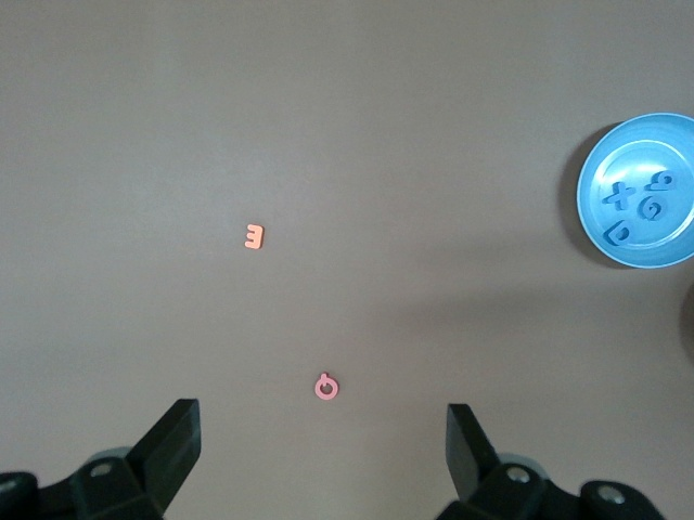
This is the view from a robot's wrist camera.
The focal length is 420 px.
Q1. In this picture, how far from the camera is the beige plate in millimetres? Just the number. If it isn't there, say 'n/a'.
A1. n/a

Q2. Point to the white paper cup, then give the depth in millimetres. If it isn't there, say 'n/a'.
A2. n/a

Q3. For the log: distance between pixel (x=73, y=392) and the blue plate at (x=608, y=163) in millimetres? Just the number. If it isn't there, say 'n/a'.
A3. 824

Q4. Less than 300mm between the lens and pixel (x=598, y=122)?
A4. No

